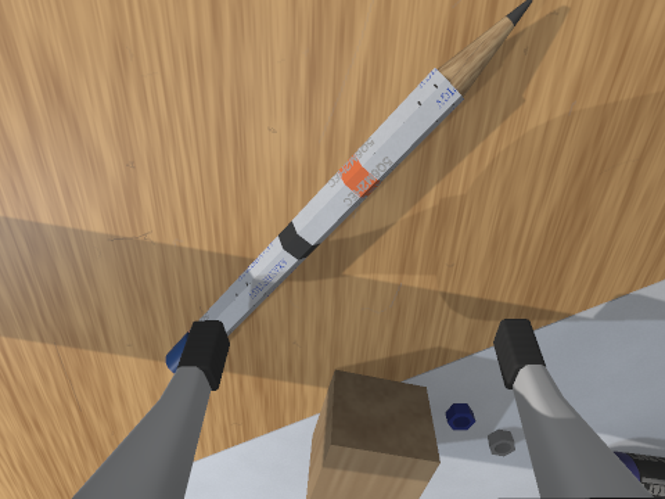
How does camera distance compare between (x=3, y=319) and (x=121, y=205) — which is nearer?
(x=121, y=205)

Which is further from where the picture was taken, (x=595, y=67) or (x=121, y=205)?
(x=121, y=205)

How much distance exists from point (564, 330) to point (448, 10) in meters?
0.11

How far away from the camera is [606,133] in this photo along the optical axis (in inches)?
4.40

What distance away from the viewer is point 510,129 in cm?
11.3

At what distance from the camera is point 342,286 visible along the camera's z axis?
0.14m

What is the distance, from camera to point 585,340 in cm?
14.7

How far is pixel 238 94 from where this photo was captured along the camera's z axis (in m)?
0.11

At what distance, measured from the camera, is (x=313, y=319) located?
148mm

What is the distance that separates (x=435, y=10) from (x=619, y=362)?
0.14m

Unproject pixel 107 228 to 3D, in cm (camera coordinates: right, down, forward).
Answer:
(-6.7, -0.6, 13.4)

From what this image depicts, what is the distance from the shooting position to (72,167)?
0.12 meters

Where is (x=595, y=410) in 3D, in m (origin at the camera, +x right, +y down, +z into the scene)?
(0.105, 0.064, 0.164)

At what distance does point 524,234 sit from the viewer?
0.420ft

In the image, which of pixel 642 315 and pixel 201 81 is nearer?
pixel 201 81

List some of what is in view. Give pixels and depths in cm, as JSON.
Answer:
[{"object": "pencil", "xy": [356, 178], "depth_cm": 11.1}, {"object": "block", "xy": [371, 441], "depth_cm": 13.6}, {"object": "nut", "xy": [462, 419], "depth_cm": 16.7}]

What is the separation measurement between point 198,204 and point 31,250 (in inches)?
2.19

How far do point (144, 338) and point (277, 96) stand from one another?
97 millimetres
